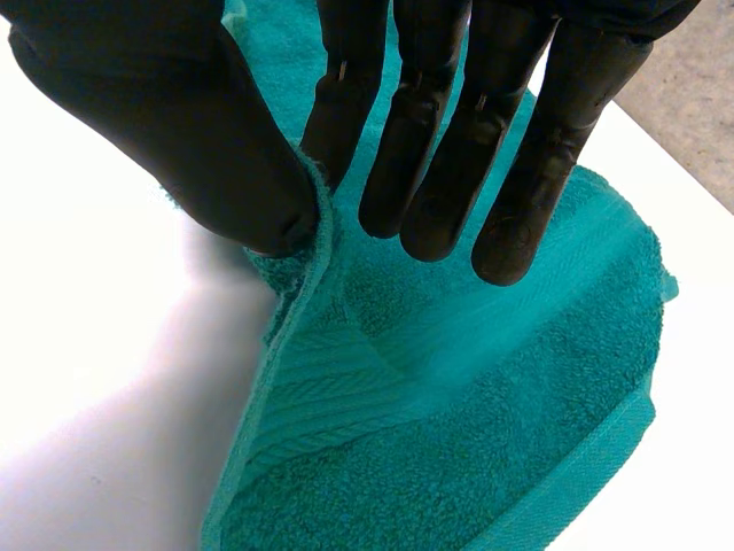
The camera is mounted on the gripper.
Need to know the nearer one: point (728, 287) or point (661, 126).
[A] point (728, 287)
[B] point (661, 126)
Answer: [A] point (728, 287)
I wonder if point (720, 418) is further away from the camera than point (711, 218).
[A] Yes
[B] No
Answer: [B] No
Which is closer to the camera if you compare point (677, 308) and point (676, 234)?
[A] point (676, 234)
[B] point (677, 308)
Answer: [B] point (677, 308)
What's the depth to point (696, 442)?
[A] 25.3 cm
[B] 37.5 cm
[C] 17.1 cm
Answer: [A] 25.3 cm
